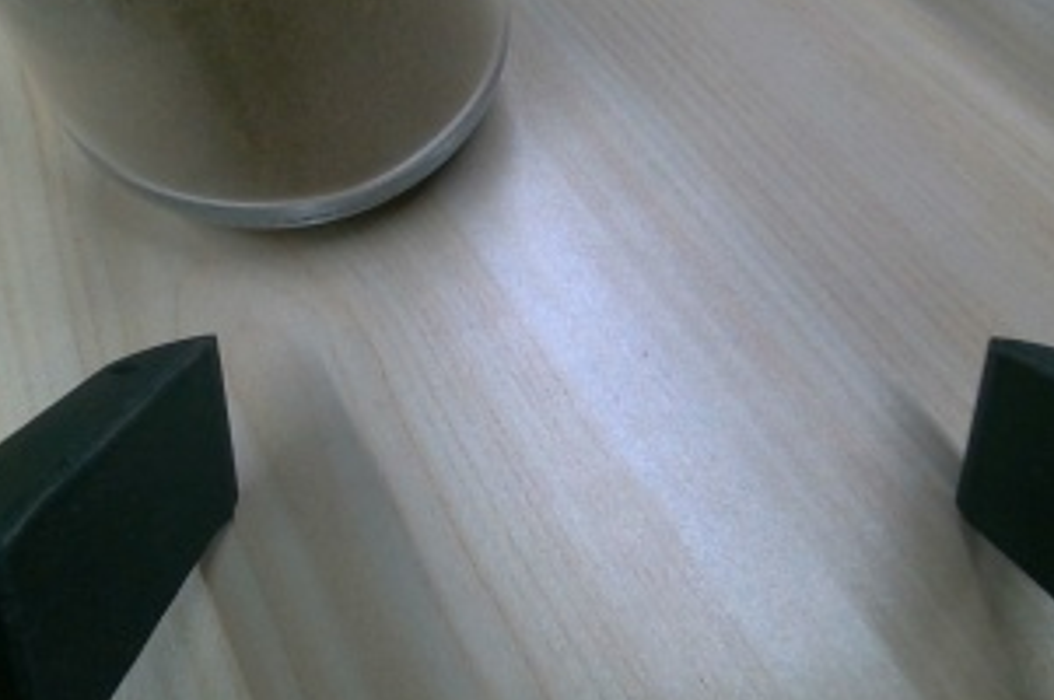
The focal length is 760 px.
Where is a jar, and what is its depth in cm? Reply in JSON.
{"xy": [260, 33], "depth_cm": 11.1}
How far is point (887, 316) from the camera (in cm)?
13.9
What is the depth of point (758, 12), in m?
0.177
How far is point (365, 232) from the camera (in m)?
0.150
